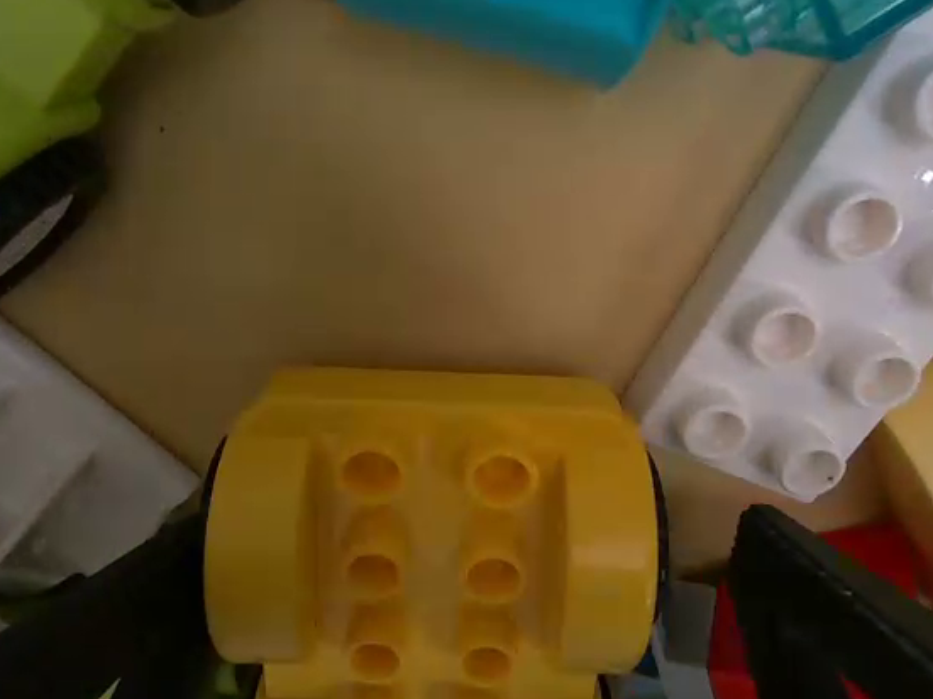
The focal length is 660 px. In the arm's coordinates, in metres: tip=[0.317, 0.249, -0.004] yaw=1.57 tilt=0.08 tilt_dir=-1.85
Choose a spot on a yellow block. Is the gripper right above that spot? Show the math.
Yellow block: at (432, 454)
Where the gripper would land: (480, 547)
Error right in the picture ≈ -0.005 m
Error up in the picture ≈ 0.022 m
Picture right, in the arm's axes = (cos(yaw), sin(yaw)) = (cos(1.57), sin(1.57)) = (0.001, 1.000)
Picture up, in the arm's axes = (-sin(yaw), cos(yaw)) = (-1.000, 0.001)
Move = error right × picture right + error up × picture up = -0.005 × (0.001, 1.000) + 0.022 × (-1.000, 0.001) = (-0.022, -0.005) m
New position = tip + move = (0.317, 0.249) + (-0.022, -0.005) = (0.295, 0.244) m
Distance to move = √((-0.022)² + (-0.005)²) = 0.023 m
Lined up (within 0.02 m)? 0.023 ≥ 0.02, so no
